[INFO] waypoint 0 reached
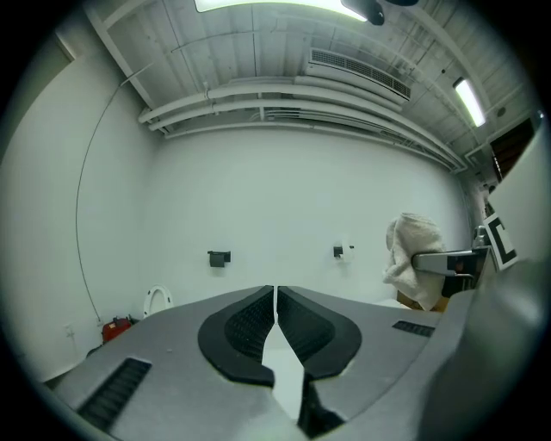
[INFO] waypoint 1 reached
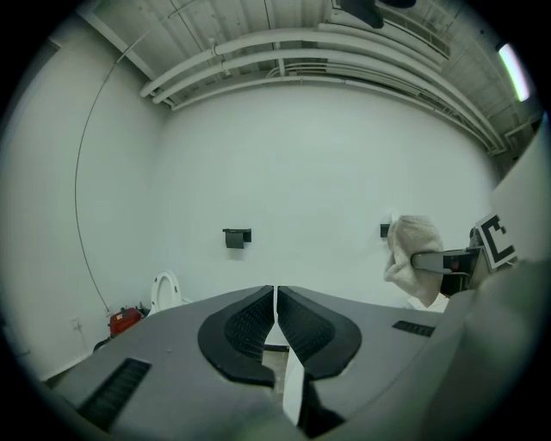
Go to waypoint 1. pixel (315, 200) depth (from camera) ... 0.95 m
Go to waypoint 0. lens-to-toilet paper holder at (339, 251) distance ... 1.17 m
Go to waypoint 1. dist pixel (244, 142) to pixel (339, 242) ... 1.15 m
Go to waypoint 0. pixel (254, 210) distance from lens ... 1.29 m
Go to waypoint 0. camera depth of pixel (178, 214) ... 1.27 m
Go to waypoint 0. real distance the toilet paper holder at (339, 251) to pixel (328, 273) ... 0.26 m
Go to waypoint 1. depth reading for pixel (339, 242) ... 0.92 m
